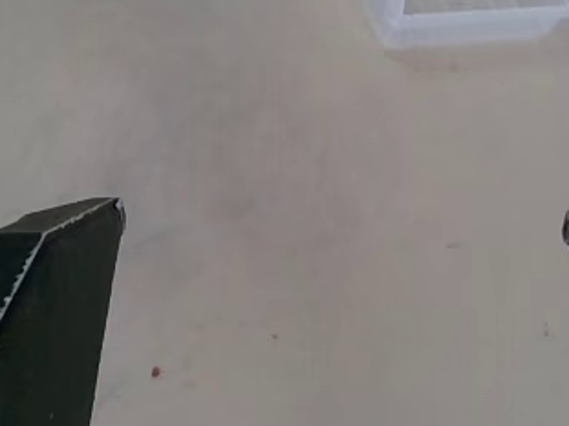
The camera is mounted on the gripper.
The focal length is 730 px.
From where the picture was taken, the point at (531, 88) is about 12.3 in away.
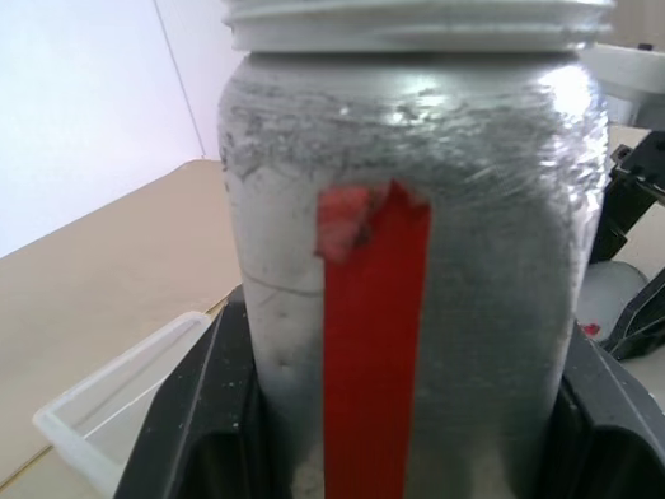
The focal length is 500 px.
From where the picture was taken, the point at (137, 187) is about 30.9 in away.
